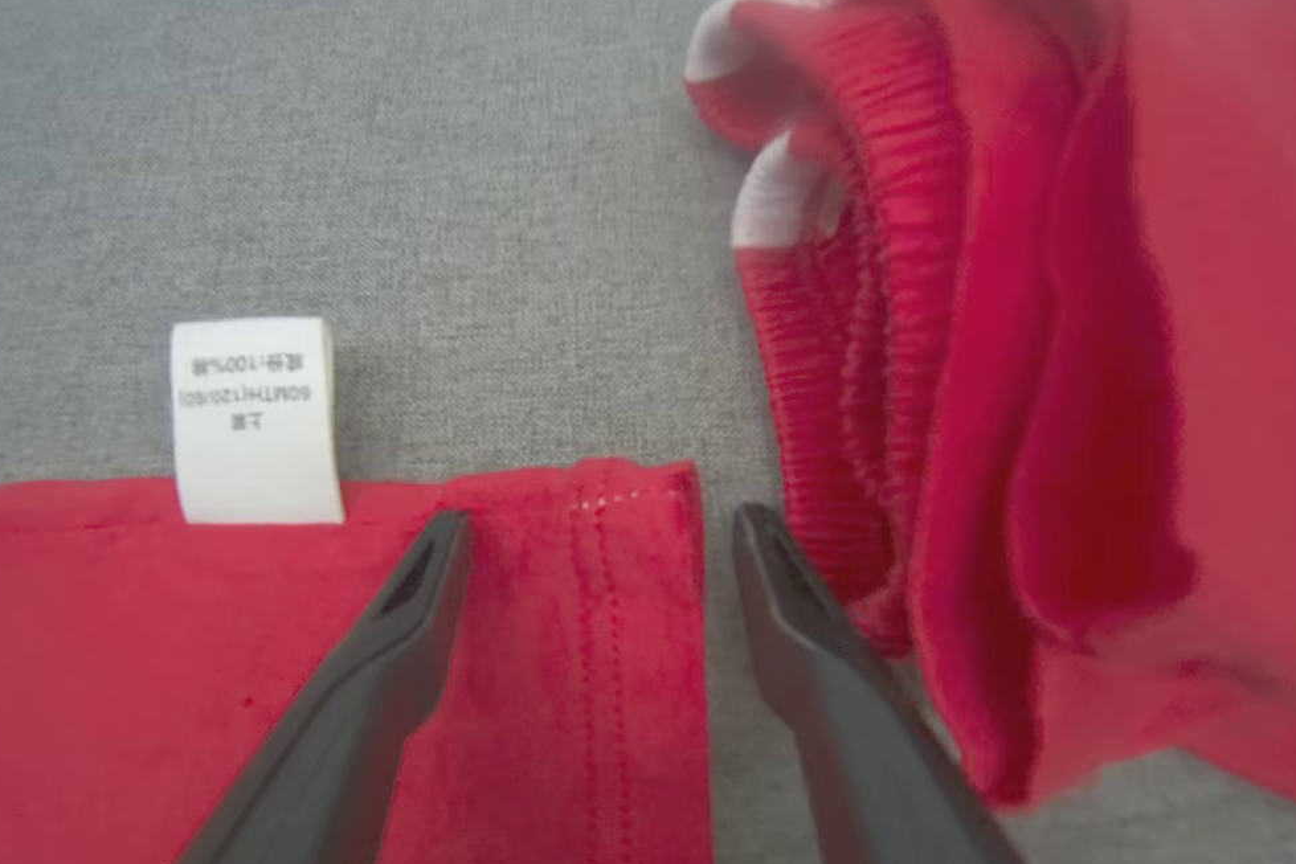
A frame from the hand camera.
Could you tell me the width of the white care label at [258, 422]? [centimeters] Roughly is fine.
3 centimeters

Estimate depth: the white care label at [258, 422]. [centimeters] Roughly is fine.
11 centimeters

